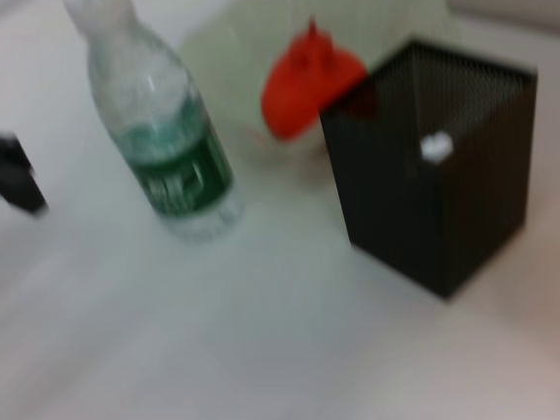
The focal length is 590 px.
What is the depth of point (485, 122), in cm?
25.7
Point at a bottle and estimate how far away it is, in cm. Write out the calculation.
Position in the image: (163, 142)
Endpoints: (106, 128), (192, 80)
Size in the image = sqrt((192 - 106)**2 + (128 - 80)**2) = 98 px
True size ~ 5.7 cm
Depth = focal length * true size / size in the image = 590 * 5.7 / 98 = 34.3 cm
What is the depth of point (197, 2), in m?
0.669
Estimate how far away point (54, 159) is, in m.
0.528
